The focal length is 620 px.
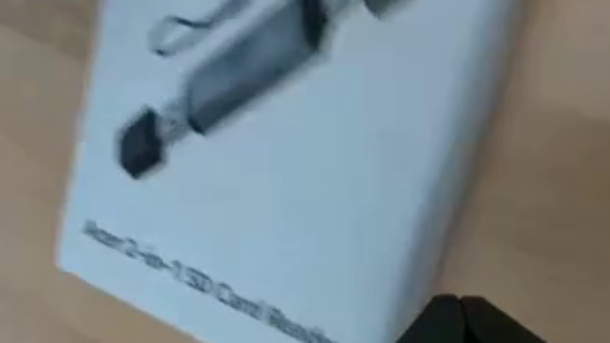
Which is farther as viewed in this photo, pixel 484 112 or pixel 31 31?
pixel 31 31

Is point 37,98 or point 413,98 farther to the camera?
point 37,98

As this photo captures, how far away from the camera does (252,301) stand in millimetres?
131

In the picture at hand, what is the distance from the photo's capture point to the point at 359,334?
0.119 m

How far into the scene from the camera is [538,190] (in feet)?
0.376

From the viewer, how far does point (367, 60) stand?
0.383 ft

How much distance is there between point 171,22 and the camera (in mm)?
138

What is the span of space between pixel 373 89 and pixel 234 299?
0.053 m

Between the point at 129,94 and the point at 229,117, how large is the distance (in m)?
0.027

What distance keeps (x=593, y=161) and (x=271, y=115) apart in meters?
0.063

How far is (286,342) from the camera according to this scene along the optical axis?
0.127m

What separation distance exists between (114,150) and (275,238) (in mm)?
45

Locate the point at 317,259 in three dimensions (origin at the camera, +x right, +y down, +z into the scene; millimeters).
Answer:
(3, 18, 123)

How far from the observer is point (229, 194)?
0.132 metres

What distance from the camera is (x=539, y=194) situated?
115 mm

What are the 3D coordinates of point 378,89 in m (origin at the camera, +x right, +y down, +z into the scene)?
(0.014, -0.015, 0.116)

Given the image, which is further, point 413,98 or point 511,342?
point 413,98
